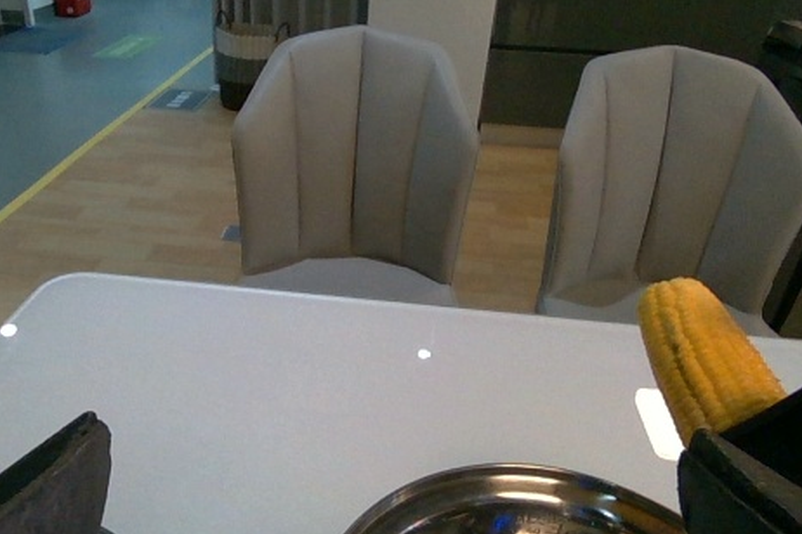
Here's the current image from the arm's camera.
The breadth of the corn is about 38 millimetres.
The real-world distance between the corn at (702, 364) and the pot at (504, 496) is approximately 142 millimetres.
